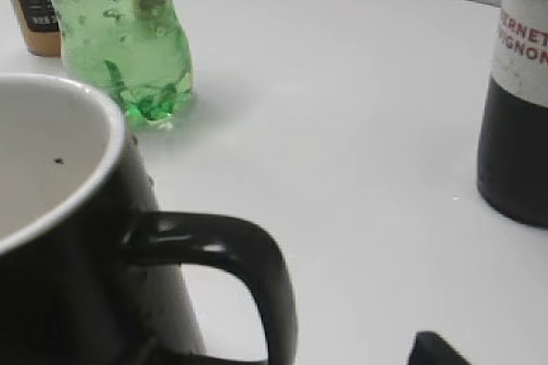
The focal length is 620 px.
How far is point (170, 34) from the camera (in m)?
0.29
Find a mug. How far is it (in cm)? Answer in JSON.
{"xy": [33, 256], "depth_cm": 10.3}
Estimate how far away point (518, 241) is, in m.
0.22
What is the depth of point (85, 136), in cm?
14.6
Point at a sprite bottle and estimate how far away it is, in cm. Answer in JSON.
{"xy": [124, 43], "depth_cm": 28.1}
